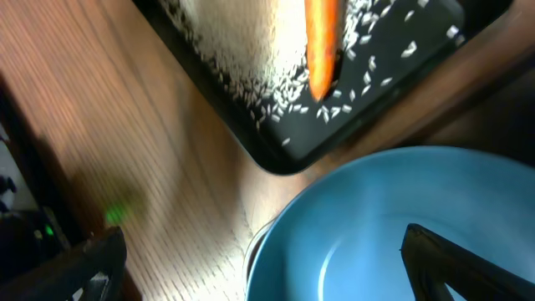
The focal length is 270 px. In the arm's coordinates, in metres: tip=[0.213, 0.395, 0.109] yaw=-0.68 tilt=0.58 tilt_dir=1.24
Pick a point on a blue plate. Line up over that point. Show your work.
Blue plate: pixel (457, 191)
Where the gripper would land: (290, 220)
Offset right in the image ≈ 0.098 m
Offset up in the image ≈ 0.017 m
Image right, in the arm's axes = (cos(yaw), sin(yaw)) = (cos(-0.68), sin(-0.68)) = (0.778, -0.629)
Image up, in the arm's axes = (-sin(yaw), cos(yaw)) = (0.629, 0.778)
Move = offset right * image right + offset up * image up = 0.098 * (0.778, -0.629) + 0.017 * (0.629, 0.778) = (0.087, -0.048) m
New position = tip + move = (0.213, 0.395) + (0.087, -0.048) = (0.300, 0.347) m
Length of the move = sqrt(0.087^2 + (-0.048)^2) = 0.099 m
Lined up to begin with (within 0.02 m)? 0.099 >= 0.02, so no
